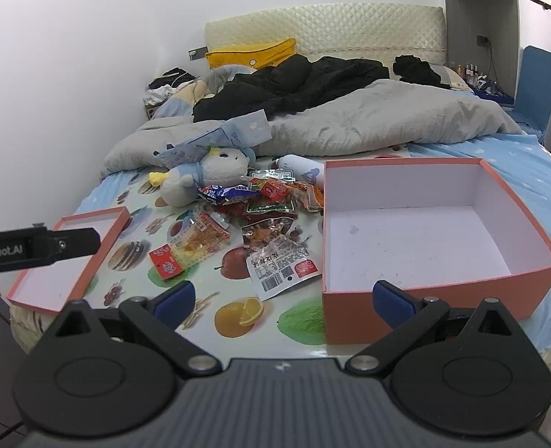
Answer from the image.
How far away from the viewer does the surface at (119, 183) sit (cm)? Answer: The surface at (119, 183) sits about 87 cm away.
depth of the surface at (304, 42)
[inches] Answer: It's about 65 in away.
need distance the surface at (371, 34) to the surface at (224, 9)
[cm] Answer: Approximately 112 cm.
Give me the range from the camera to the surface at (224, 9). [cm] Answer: The surface at (224, 9) sits about 162 cm away.
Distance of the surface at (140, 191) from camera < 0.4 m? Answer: Nope
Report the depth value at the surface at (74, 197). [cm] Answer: It's about 119 cm away.
